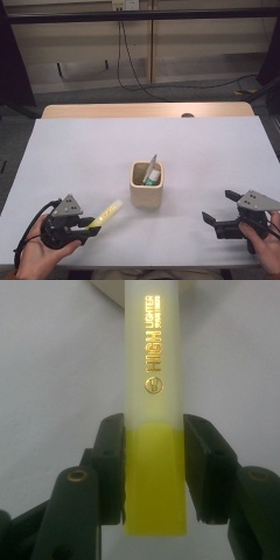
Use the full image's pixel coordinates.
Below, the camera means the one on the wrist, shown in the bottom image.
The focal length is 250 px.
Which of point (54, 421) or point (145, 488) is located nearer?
point (145, 488)

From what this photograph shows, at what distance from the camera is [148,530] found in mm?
81

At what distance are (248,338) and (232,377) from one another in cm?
4.3

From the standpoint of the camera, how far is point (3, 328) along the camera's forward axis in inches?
7.20

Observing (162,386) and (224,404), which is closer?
(162,386)

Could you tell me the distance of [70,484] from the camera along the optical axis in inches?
2.54

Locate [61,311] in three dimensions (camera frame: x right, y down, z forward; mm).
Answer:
(-62, -85, 196)

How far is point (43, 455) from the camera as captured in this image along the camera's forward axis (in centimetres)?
14.9

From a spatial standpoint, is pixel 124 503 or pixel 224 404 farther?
pixel 224 404

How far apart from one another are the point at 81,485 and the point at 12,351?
15.0 cm

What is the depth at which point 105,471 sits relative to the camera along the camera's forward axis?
71 mm

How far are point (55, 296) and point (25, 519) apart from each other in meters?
0.191

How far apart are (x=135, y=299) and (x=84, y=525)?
0.082 meters

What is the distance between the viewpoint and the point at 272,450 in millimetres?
171

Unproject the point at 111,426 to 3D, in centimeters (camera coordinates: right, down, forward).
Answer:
(-1.0, 0.2, 9.1)

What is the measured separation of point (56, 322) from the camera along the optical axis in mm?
191

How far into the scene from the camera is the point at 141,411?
86 millimetres
